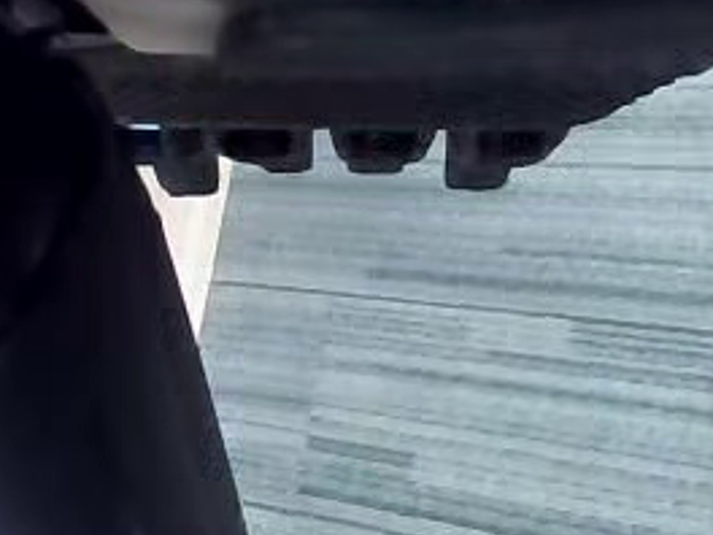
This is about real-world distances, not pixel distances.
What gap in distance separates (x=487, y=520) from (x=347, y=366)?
0.537 feet

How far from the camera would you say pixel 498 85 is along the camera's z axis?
72 mm

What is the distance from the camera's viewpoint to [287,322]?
2.303ft

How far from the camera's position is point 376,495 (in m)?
0.63

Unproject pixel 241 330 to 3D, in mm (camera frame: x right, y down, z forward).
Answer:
(-104, 58, 716)

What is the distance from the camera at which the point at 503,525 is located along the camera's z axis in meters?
0.60

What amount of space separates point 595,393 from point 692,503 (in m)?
0.10

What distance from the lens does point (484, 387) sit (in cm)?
63.0

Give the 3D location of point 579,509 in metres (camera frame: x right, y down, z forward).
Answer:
(0.156, 0.173, 0.586)

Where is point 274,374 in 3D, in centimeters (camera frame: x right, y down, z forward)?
(-7.2, 9.4, 69.4)

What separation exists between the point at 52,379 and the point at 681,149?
645 millimetres

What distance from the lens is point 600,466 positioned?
58.9 cm

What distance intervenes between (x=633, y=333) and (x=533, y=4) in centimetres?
58.8

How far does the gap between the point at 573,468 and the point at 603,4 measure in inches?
22.84

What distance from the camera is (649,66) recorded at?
0.218 feet

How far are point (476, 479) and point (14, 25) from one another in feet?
1.97

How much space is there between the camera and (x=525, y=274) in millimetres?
645

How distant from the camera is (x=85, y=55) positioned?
2.42 inches
